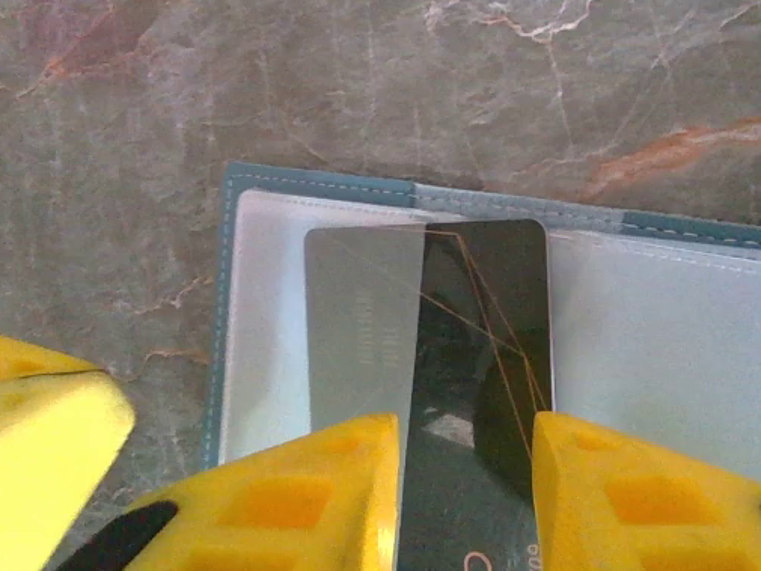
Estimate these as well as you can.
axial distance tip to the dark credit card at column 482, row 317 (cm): 2
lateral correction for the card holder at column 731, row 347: right
